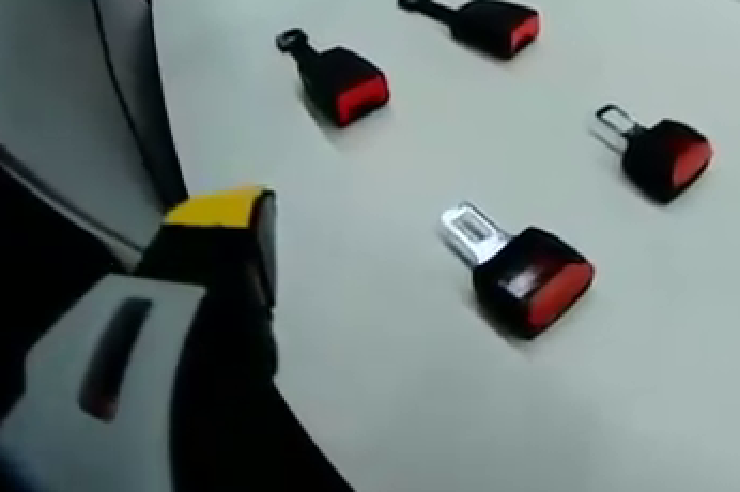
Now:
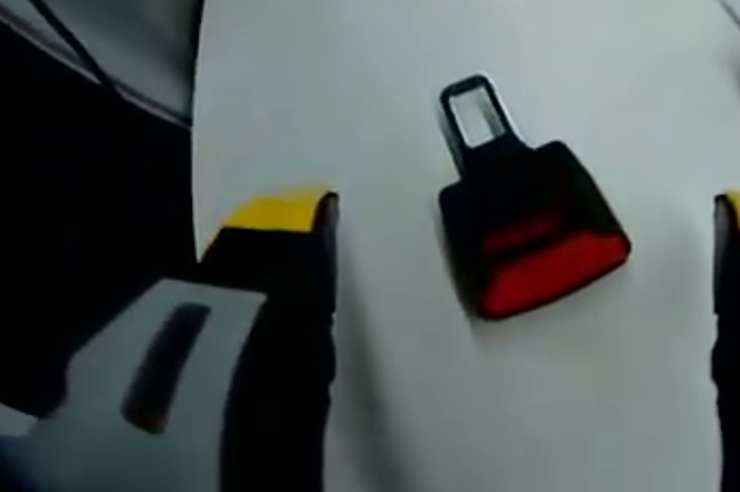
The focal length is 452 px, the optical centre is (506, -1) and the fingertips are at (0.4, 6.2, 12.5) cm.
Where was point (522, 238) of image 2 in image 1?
[531, 281]
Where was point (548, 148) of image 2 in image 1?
[526, 232]
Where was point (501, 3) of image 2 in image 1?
[448, 157]
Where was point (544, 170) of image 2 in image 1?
[530, 242]
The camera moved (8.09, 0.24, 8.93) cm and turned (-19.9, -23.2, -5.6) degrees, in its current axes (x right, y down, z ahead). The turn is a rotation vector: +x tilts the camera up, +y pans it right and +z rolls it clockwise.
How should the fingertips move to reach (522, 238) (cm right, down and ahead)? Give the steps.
Match in image 1: (531, 281)
Lens distortion: noticeable, but triangulation still works here
Corrected for the turn = (531, 281) rotated by (19.9, 23.2, 5.6) degrees = (693, 119)
Parallax in x = 693 - 522 = 171 px
Pixels from centre = 693 - 506 = 187 px
Depth = (focal length * move right - pixels from centre * move ahead) / parallax = (452 * 8.09 - 187 * 8.93) / 171 = (3656.68 - 1669.91) / 171 = 1986.77 / 171 = 11.6 cm
Right of the camera: about 0.5 cm
Down from the camera: about 6.8 cm
From the fingertips = (right, down, depth) - fingertips = (0.5, 6.8, 11.6) - (0.4, 6.2, 12.5) = (0.1, 0.6, -0.9) cm
Between the fingers? yes
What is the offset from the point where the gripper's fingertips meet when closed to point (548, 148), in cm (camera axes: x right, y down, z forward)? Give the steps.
Match in image 1: (526, 232)
Lens distortion: noticeable, but triangulation still works here
Corrected for the turn = (526, 232) rotated by (19.9, 23.2, 5.6) degrees = (696, 78)
Parallax in x = 696 - 548 = 148 px
Pixels from centre = 696 - 506 = 190 px
Depth = (focal length * move right - pixels from centre * move ahead) / parallax = (452 * 8.09 - 190 * 8.93) / 148 = (3656.68 - 1696.7) / 148 = 1959.98 / 148 = 13.2 cm
Right of the camera: about 1.3 cm
Down from the camera: about 4.5 cm
From the fingertips = (right, down, depth) - fingertips = (1.3, 4.5, 13.2) - (0.4, 6.2, 12.5) = (0.9, -1.7, 0.7) cm
Between the fingers? maybe
